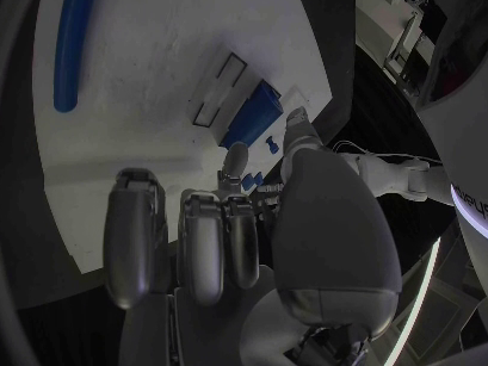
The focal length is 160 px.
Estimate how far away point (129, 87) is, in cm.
7.9
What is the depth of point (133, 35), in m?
0.060
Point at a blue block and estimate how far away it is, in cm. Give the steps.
Position in the image: (254, 117)
Edges: (239, 110), (264, 130)
Span in pixels = sqrt((264 - 239)**2 + (130 - 110)**2) = 32 px
Actual span ~ 2.7 cm
Depth = focal length * actual span / span in pixels = 160 * 2.7 / 32 = 13.5 cm
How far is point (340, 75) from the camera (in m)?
0.264
